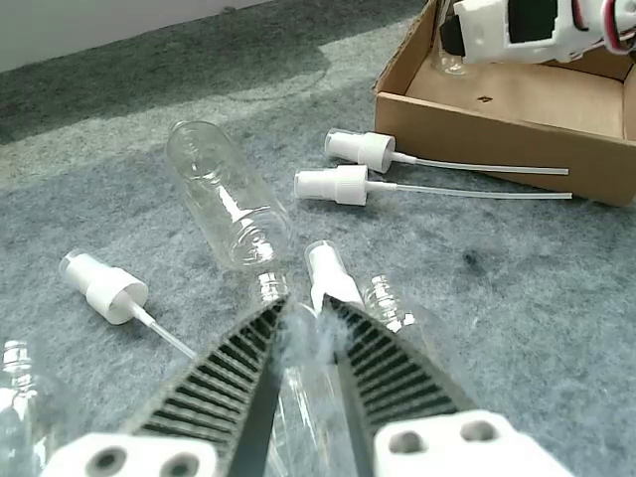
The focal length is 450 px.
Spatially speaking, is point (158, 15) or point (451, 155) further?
point (158, 15)

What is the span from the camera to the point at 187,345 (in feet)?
0.681

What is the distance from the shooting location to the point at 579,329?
20.9cm

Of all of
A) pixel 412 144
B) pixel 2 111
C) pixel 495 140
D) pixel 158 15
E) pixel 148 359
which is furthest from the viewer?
pixel 158 15

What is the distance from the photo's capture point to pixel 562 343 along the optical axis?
0.205 metres

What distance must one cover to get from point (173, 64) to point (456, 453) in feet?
1.224

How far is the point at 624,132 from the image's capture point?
0.291 meters

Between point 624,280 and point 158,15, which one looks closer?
point 624,280

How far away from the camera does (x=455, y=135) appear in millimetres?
259

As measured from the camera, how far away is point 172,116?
32.2cm

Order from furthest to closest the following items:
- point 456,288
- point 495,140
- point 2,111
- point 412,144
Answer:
1. point 2,111
2. point 412,144
3. point 495,140
4. point 456,288

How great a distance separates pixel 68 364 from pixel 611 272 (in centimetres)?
26.6

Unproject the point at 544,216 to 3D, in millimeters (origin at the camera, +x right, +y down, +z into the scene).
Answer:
(127, -12, 254)

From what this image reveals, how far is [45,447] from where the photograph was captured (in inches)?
7.09

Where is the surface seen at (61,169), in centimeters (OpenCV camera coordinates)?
(-16.4, -4.3, 28.8)

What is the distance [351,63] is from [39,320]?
0.283m

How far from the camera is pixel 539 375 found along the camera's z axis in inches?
7.71

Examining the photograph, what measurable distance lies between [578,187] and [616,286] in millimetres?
60

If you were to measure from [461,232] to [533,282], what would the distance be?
44 millimetres

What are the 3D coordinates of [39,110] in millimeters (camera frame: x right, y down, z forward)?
(-205, -93, 331)

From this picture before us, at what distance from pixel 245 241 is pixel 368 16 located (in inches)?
11.45

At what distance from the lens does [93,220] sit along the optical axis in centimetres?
25.9

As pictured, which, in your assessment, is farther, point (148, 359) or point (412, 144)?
point (412, 144)
